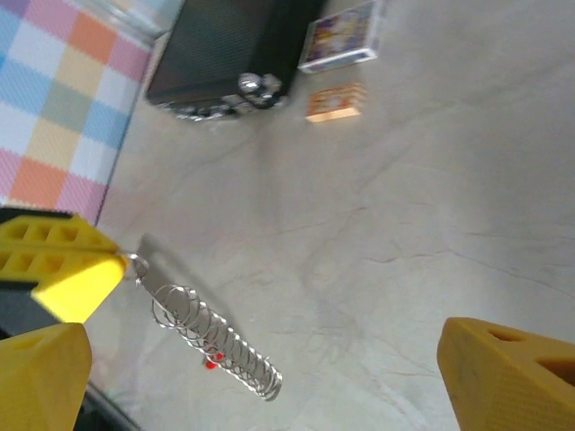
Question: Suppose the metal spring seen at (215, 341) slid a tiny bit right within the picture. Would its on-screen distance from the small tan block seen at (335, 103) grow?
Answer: no

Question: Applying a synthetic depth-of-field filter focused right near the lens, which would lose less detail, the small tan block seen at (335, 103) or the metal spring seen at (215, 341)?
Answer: the metal spring

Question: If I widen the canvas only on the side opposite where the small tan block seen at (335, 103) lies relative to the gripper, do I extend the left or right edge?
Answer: left

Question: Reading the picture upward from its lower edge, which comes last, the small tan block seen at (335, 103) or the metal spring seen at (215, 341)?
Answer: the small tan block

